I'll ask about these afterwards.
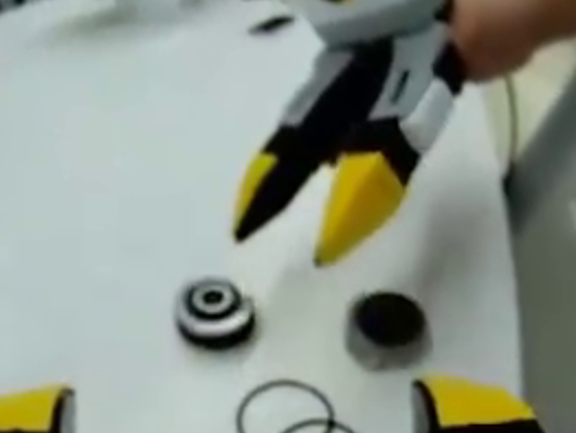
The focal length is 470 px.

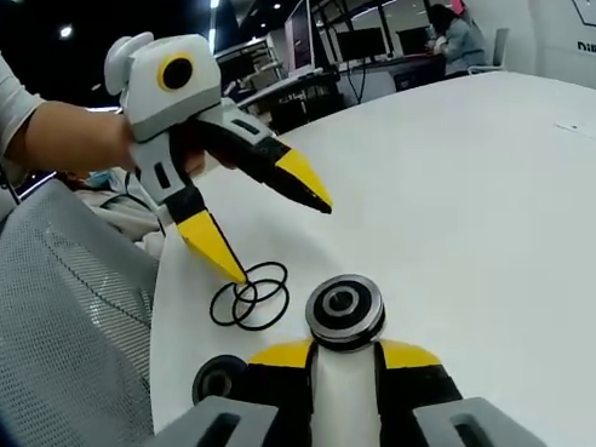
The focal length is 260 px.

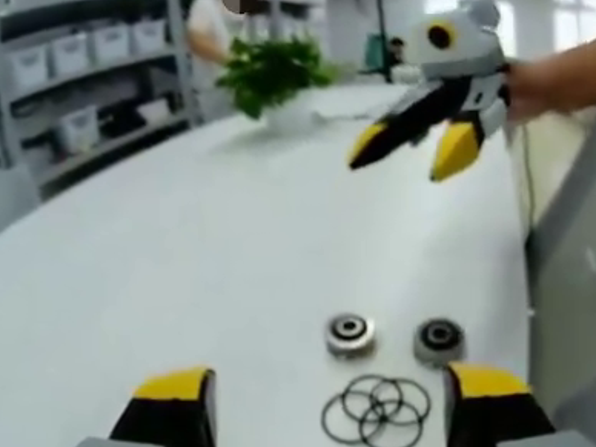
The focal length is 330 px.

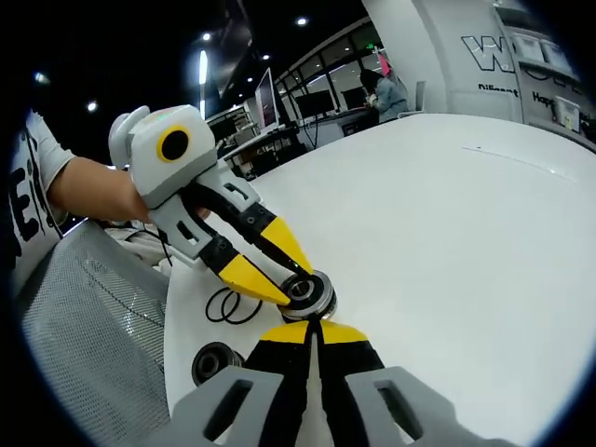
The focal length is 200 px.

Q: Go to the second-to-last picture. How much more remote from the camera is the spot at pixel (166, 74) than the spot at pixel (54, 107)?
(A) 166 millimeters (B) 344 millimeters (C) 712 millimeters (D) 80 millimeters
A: (C)
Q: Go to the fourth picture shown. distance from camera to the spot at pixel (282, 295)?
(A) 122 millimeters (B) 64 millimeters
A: (A)
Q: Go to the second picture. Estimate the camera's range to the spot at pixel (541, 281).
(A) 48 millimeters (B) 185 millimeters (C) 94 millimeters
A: (C)
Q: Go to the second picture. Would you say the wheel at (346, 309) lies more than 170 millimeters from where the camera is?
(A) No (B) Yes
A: (A)
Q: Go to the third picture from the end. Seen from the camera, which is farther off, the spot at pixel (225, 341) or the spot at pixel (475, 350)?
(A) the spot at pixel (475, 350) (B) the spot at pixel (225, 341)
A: (B)
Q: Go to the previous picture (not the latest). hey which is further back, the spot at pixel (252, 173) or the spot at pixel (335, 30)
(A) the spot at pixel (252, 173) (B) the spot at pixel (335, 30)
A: (B)
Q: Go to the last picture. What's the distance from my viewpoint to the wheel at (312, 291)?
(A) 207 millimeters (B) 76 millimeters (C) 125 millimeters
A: (C)
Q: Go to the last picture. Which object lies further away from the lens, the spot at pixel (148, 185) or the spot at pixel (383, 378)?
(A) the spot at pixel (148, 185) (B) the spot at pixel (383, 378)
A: (A)
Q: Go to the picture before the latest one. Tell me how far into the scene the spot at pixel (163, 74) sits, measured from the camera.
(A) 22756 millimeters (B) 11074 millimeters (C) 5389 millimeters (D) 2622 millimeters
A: (D)
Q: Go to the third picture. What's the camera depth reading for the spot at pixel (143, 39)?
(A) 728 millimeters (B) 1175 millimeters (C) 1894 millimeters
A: (C)
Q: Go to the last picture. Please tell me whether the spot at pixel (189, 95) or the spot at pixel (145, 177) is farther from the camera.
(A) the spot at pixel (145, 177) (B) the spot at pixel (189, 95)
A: (B)
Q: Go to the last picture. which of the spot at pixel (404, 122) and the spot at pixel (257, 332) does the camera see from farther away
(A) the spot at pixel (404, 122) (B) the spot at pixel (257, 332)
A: (A)
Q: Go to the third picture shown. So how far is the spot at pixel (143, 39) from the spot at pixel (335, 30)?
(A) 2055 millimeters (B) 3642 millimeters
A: (B)
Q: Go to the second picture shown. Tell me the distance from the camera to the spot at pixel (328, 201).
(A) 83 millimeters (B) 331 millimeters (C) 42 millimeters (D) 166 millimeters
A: (D)
